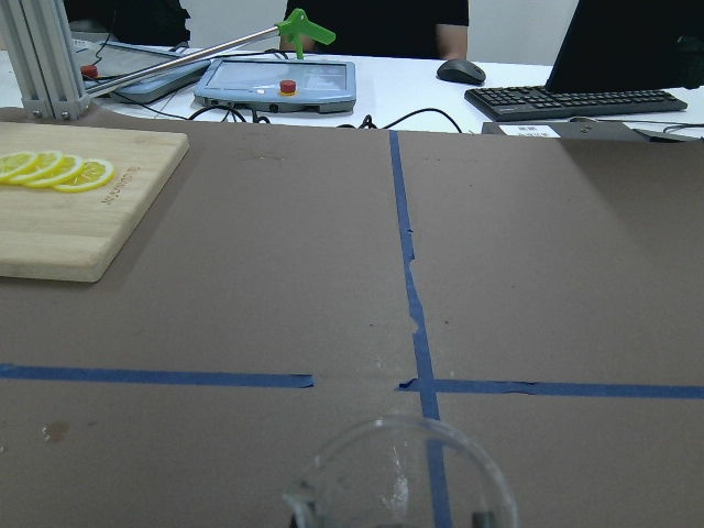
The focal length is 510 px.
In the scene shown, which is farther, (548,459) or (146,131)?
(146,131)

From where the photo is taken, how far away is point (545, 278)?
413 mm

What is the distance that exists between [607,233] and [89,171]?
1.591 feet

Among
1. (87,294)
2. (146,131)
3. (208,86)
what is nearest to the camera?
(87,294)

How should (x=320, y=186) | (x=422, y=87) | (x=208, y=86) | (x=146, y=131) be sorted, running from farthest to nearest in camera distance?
(x=422, y=87), (x=208, y=86), (x=146, y=131), (x=320, y=186)

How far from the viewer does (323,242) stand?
1.436 feet

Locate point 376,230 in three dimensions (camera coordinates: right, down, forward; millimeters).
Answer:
(21, -29, 458)

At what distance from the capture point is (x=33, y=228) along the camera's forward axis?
0.402 meters

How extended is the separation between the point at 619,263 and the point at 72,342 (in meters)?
0.429

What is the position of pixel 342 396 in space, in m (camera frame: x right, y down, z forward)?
(-0.007, 0.082, 0.310)

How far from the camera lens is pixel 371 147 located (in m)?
0.593

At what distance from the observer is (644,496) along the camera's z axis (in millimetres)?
268

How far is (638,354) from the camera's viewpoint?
35.1 centimetres

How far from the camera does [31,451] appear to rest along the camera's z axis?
0.271 meters

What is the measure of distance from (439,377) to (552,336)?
9.6 cm

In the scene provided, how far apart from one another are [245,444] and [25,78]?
521 mm

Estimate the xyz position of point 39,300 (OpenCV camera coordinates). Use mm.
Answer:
(-225, 28, 363)

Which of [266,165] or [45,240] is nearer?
[45,240]

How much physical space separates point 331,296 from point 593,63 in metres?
0.516

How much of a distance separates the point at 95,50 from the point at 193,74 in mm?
249

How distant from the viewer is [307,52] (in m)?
1.241

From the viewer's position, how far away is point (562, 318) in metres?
0.377

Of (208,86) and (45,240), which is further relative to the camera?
(208,86)
